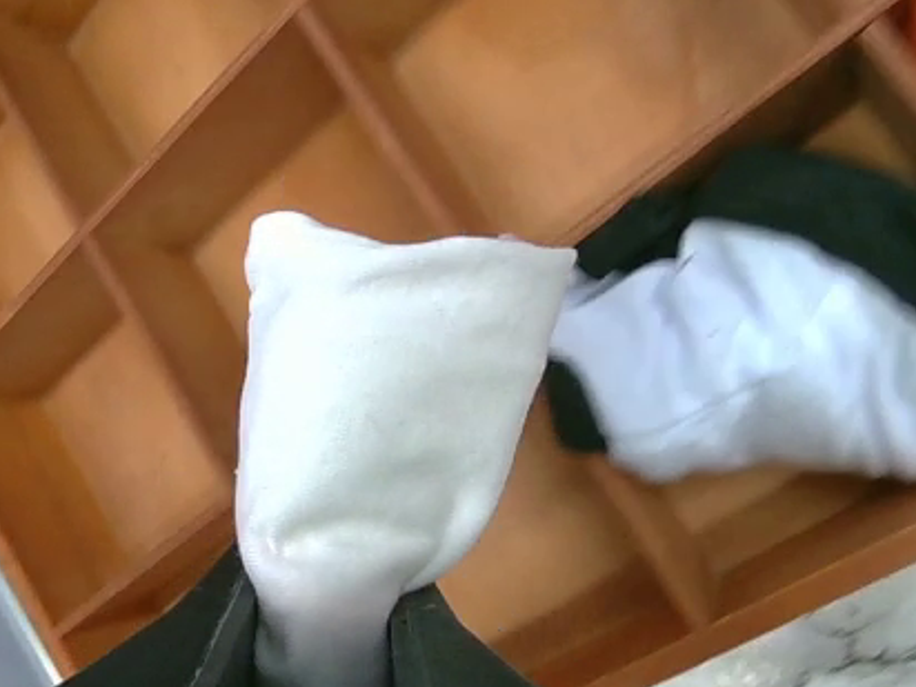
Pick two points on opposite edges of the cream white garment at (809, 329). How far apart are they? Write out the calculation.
Physical span ≈ 4.6 cm
Endpoints: (809, 245), (809, 468)
Span in the image = 468 - 245 = 223 px
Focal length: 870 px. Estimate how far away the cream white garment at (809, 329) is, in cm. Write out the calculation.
Depth = focal length × physical span / span in the image = 870 × 4.6 / 223 = 17.9 cm
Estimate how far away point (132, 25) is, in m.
0.28
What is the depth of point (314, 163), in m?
0.25
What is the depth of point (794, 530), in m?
0.21
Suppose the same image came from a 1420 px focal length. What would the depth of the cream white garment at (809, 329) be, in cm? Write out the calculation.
Depth = focal length × physical span / span in the image = 1420 × 4.6 / 223 = 29.3 cm
